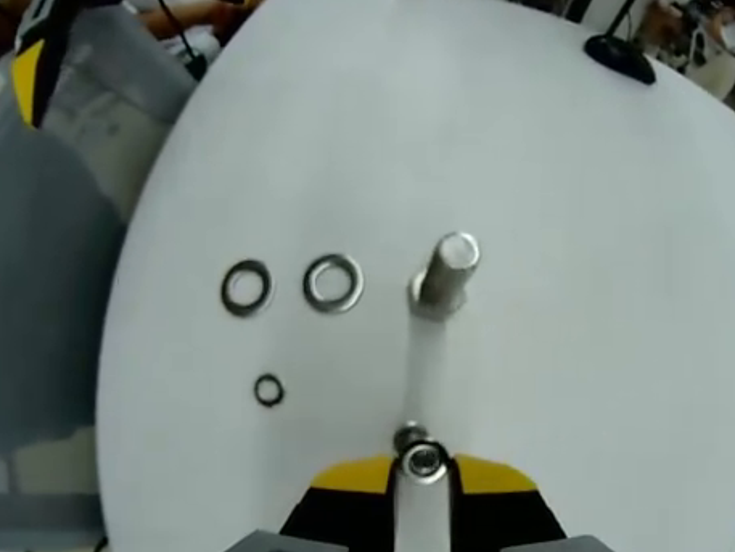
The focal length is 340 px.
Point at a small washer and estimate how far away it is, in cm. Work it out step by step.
Pixel: (324, 303)
Edges: (303, 284), (362, 284)
Size in the image = 362 - 303 = 59 px
Actual size ~ 3.5 cm
Distance from the camera = focal length * actual size / size in the image = 340 * 3.5 / 59 = 20.2 cm
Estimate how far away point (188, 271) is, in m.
0.19
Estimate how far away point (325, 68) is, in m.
0.24
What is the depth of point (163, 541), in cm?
14.3
